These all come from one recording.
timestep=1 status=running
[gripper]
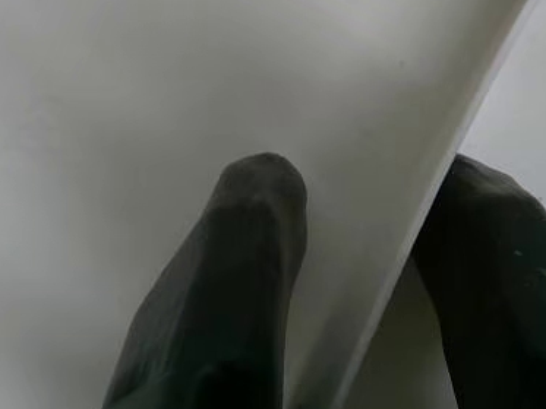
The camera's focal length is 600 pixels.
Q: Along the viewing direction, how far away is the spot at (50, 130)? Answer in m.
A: around 0.135 m
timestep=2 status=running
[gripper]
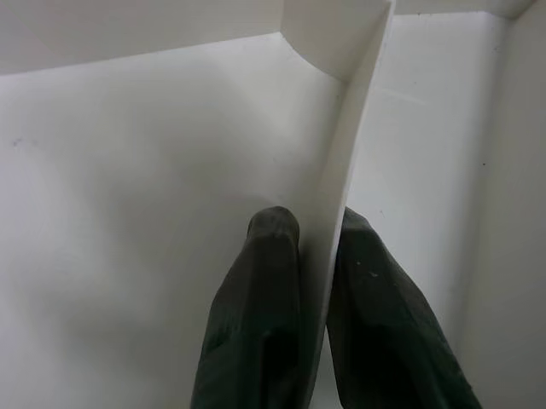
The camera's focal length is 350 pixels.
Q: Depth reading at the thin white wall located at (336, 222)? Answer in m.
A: around 0.075 m
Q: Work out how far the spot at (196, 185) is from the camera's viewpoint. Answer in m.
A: around 0.115 m
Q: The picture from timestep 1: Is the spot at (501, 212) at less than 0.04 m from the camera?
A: no
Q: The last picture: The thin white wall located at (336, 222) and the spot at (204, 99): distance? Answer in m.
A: around 0.075 m
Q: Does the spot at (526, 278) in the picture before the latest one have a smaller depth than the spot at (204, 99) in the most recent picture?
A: yes
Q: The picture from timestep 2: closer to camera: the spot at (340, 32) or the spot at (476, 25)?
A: the spot at (340, 32)
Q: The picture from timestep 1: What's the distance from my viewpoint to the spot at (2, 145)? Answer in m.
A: around 0.137 m
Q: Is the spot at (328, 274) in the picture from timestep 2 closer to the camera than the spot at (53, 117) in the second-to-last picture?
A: yes
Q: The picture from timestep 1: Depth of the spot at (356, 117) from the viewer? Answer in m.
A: around 0.121 m
